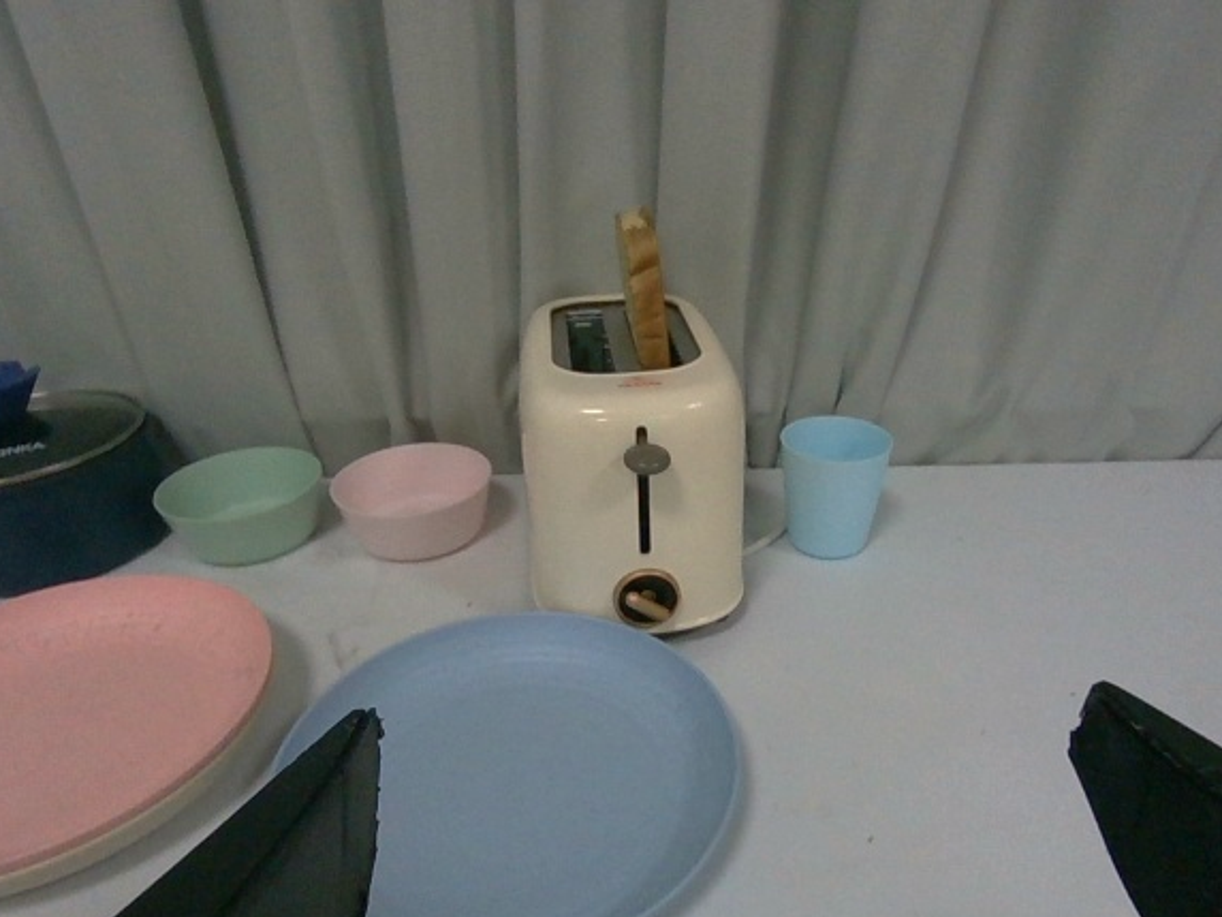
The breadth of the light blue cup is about 0.065 m.
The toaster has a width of 0.127 m.
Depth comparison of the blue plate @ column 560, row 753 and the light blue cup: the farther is the light blue cup.
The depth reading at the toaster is 0.448 m.
